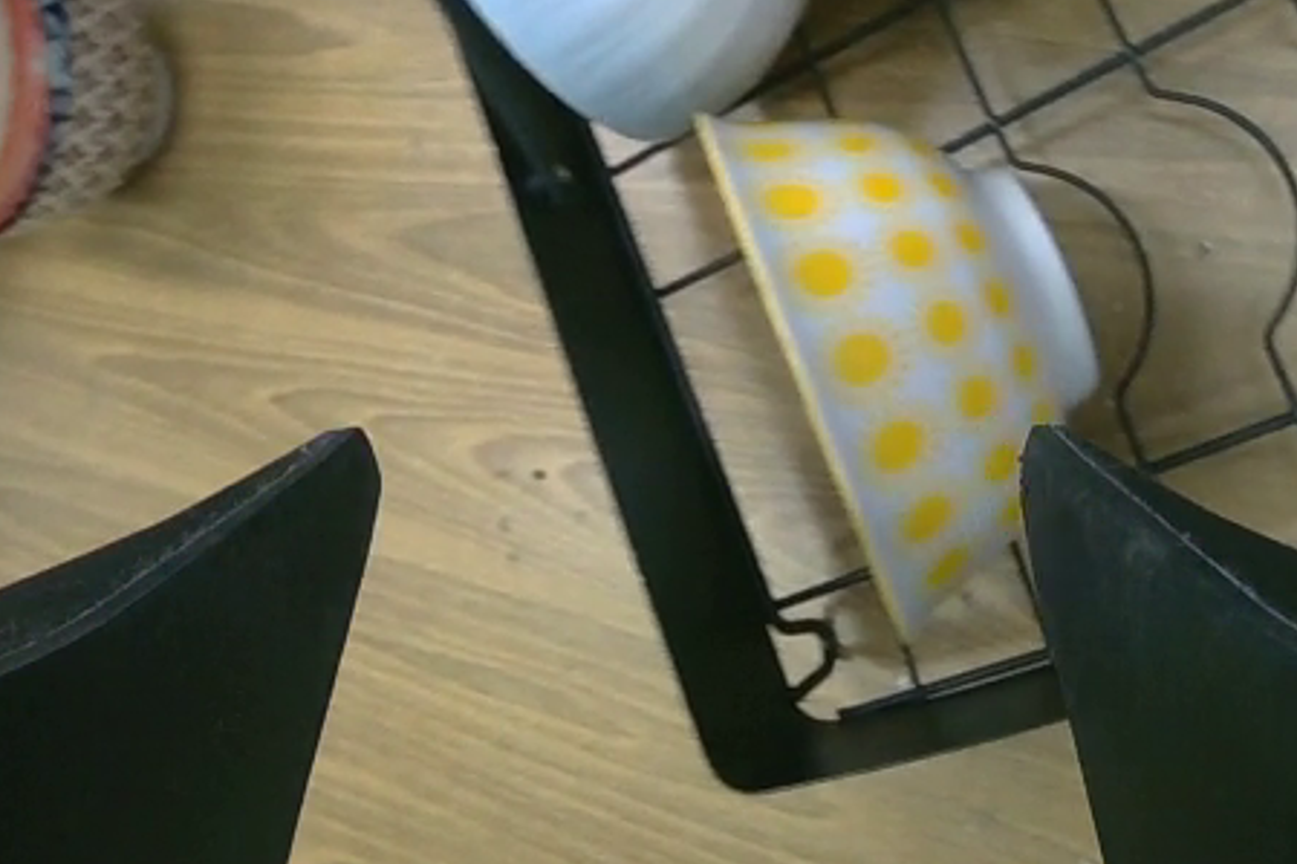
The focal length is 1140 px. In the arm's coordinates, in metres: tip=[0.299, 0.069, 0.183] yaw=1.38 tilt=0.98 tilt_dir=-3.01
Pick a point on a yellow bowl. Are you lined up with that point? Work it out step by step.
Yellow bowl: pixel (914, 278)
Where the gripper would land if lowered vertically: (815, 432)
Error right in the picture: about 0.014 m
Error up in the picture: about 0.025 m
Picture right, in the arm's axes = (cos(yaw), sin(yaw)) = (cos(1.38), sin(1.38)) = (0.190, 0.982)
Picture up, in the arm's axes = (-sin(yaw), cos(yaw)) = (-0.982, 0.190)
Move = error right * picture right + error up * picture up = 0.014 * (0.190, 0.982) + 0.025 * (-0.982, 0.190) = (-0.022, 0.018) m
New position = tip + move = (0.299, 0.069) + (-0.022, 0.018) = (0.277, 0.087) m
Length of the move = sqrt((-0.022)^2 + 0.018^2) = 0.028 m
Lined up (within 0.02 m)? 0.028 >= 0.02, so no
